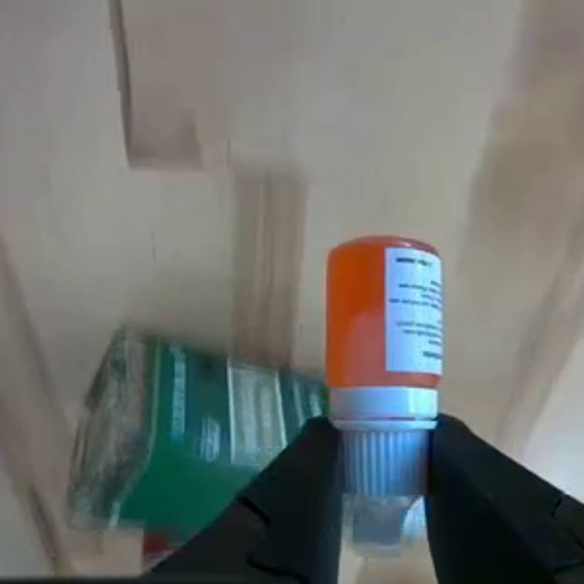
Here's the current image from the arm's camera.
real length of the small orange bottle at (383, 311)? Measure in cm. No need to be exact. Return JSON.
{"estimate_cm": 5}

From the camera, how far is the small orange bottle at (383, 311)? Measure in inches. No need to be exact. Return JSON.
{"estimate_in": 4}

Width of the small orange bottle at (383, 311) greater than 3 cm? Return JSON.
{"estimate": false}

